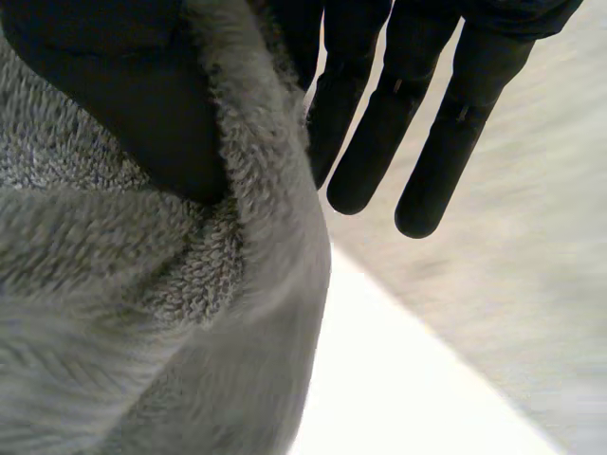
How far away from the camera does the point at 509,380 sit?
1.428 feet

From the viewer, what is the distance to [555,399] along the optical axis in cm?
41.5

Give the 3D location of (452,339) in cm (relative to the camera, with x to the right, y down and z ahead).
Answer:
(18.9, 14.3, 46.1)

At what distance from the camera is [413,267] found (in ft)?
1.56

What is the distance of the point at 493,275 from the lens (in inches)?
16.95

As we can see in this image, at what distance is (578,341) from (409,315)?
0.18m

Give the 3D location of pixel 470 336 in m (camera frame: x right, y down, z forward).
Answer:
(0.207, 0.136, 0.451)

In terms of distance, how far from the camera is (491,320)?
1.437 feet

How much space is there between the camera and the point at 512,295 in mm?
424

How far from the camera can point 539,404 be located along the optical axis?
423mm

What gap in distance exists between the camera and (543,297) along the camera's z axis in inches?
16.09

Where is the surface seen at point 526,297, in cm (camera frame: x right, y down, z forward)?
(25.5, 8.2, 41.7)

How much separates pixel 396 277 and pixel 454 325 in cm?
9.0

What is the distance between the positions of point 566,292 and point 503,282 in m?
0.06

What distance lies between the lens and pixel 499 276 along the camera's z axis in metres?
0.43

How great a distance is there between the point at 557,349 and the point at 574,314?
0.146ft
